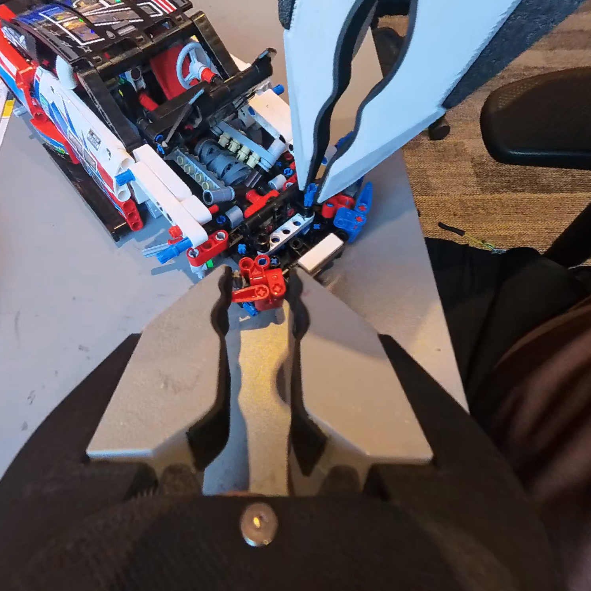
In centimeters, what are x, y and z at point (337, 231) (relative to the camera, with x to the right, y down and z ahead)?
(2.1, -3.4, 17.3)

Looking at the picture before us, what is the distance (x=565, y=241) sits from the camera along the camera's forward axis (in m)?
0.410

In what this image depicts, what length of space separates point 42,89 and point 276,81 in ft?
0.525

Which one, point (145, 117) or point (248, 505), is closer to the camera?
point (248, 505)

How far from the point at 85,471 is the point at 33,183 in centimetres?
22.1

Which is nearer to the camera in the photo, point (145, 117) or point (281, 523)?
point (281, 523)

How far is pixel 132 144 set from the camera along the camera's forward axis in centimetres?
15.3

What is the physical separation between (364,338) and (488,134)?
0.806ft

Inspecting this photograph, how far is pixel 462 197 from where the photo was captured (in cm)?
112.2

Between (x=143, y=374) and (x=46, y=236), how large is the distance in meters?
0.164

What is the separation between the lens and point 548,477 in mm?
170

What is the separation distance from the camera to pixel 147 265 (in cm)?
17.8

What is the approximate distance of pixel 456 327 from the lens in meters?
0.276

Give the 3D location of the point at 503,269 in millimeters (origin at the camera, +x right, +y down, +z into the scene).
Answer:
(179, -22, 302)

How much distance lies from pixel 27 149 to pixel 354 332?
260mm

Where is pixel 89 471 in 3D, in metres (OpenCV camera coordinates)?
(-0.039, 0.033, 0.056)

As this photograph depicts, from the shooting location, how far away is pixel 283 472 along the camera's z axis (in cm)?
14.2

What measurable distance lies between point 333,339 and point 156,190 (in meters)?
0.111

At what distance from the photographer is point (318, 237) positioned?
177 mm

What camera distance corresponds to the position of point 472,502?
0.194 feet
